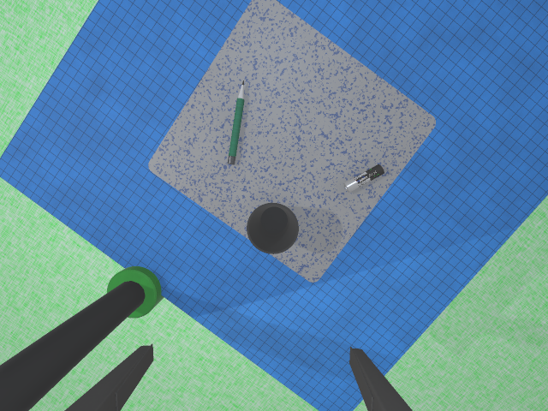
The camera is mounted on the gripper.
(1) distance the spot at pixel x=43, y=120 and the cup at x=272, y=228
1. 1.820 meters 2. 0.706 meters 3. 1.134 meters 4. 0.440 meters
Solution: 4
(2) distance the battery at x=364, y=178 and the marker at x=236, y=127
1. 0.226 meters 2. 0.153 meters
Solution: 1
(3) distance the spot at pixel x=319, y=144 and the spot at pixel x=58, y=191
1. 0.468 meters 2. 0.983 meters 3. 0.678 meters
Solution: 1
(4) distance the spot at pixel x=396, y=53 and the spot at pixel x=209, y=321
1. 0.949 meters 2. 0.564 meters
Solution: 2
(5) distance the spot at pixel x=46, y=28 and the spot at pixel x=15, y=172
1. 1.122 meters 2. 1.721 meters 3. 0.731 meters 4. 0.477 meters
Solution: 1
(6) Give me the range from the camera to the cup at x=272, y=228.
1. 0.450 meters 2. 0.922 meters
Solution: 1
